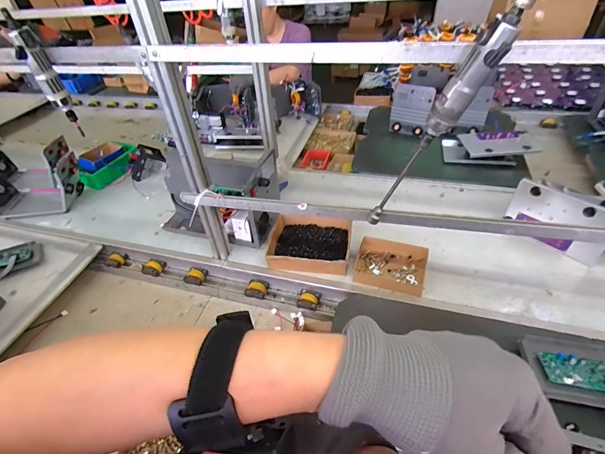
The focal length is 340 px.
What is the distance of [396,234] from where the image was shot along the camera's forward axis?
98.2 centimetres

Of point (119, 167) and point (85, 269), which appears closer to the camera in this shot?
point (85, 269)

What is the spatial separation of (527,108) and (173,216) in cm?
160.9

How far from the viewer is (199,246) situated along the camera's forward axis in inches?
38.61

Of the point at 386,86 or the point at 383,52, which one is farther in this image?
the point at 386,86

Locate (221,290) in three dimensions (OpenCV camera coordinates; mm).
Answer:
(-234, 183, 951)

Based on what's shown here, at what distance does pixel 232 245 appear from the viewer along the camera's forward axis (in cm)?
98.7

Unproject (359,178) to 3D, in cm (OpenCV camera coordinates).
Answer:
(21.1, -17.7, 126.3)

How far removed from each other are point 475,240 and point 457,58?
0.626m

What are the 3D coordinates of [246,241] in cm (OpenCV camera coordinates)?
(-16.7, 4.5, 99.0)

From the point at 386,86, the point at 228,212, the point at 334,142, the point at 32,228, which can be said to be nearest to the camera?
the point at 228,212

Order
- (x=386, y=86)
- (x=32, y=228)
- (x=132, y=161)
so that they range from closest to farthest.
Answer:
1. (x=32, y=228)
2. (x=132, y=161)
3. (x=386, y=86)

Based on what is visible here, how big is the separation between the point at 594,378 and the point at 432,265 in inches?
14.52

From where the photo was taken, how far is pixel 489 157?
1.227 metres

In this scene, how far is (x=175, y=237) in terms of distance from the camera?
3.362ft

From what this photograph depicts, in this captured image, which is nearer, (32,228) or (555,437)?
(555,437)

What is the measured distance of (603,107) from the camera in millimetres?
1378

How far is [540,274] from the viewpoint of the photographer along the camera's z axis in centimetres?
87.2

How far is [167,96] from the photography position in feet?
2.155

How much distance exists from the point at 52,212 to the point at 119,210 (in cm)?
21.1

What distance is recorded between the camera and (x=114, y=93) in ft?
6.586

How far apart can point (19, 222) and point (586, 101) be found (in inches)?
90.26

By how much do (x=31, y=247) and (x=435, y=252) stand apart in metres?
1.191
